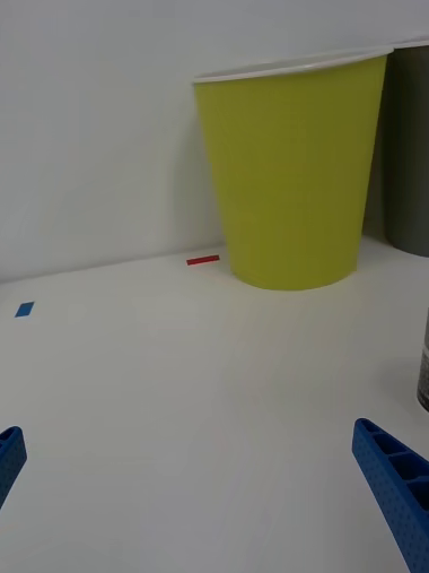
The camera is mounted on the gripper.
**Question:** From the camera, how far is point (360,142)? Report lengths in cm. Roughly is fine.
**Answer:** 45 cm

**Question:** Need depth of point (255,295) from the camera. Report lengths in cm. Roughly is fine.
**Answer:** 52 cm

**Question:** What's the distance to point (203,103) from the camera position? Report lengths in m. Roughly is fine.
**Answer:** 0.45 m

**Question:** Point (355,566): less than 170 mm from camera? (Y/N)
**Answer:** N

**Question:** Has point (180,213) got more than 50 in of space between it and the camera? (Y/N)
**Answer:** N

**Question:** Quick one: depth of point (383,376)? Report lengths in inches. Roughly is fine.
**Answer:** 14 in

